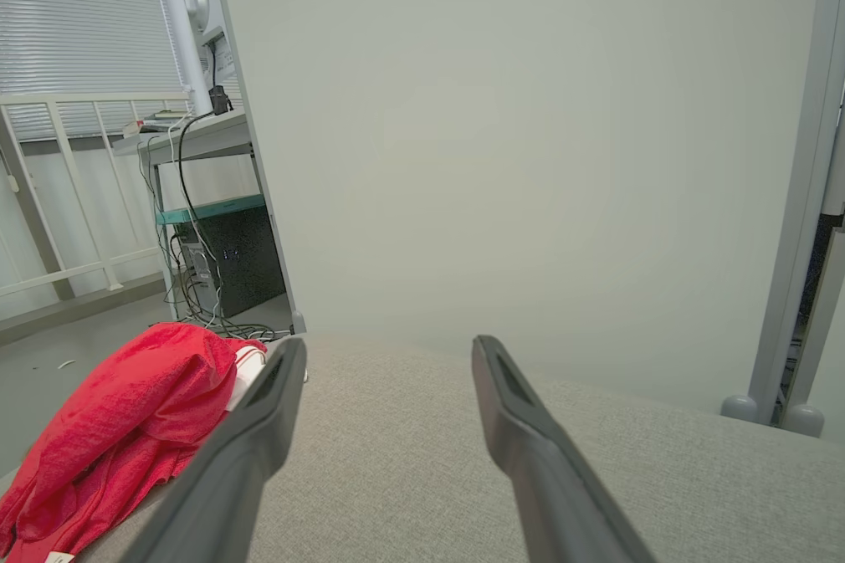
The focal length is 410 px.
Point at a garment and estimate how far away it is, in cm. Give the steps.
Location: (125, 433)
Edges: (63, 406), (155, 484)
Span in the image = sqrt((155 - 63)^2 + (484 - 406)^2) = 121 px
True span ≈ 9.7 cm
Depth = focal length * true span / span in the image = 410 * 9.7 / 121 = 32.9 cm
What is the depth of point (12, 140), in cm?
180.1
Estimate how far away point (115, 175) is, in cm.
208.1
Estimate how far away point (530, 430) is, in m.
0.078
